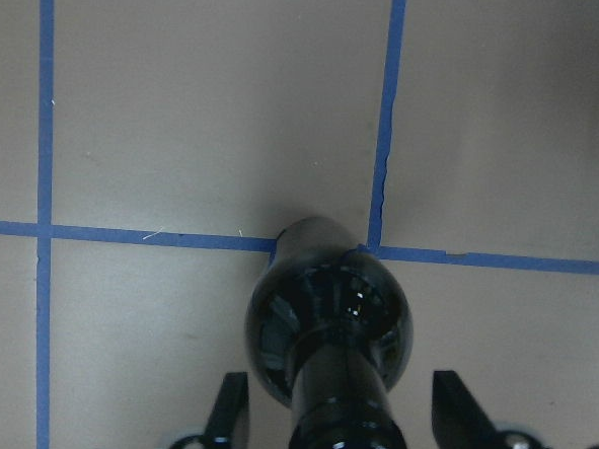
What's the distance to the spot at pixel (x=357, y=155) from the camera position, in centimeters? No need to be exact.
Maybe 34 centimeters.
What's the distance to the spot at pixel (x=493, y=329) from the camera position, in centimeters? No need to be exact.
Maybe 36 centimeters.
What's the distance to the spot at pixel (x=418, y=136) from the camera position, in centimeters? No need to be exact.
Maybe 34 centimeters.
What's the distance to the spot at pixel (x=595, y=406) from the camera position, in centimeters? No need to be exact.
Maybe 37 centimeters.
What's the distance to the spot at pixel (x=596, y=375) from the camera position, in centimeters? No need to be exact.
Maybe 36 centimeters.
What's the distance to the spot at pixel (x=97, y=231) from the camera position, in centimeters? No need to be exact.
Maybe 35 centimeters.
